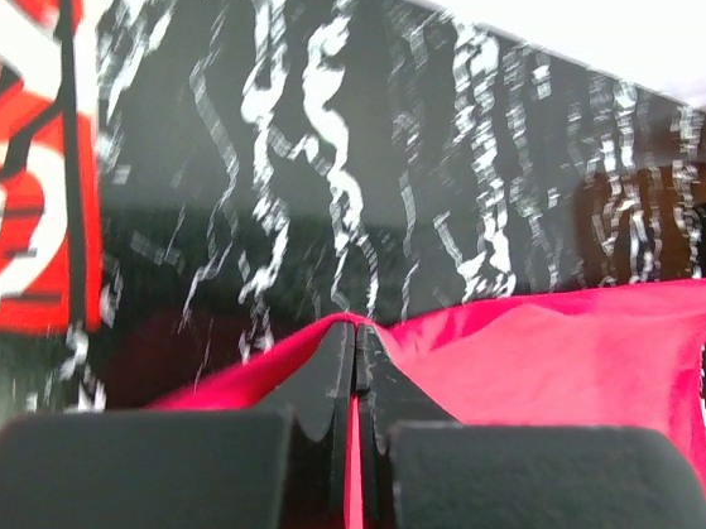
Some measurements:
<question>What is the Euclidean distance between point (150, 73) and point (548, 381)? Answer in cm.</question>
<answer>approximately 33.5 cm</answer>
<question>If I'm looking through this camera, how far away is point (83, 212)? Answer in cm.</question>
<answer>approximately 21.1 cm</answer>
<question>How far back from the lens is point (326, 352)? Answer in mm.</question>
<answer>approximately 115 mm</answer>
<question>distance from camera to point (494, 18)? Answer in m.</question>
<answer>approximately 0.384 m</answer>
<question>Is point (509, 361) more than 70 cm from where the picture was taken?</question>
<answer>no</answer>
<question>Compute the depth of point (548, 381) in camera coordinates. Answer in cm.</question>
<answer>approximately 37.1 cm</answer>
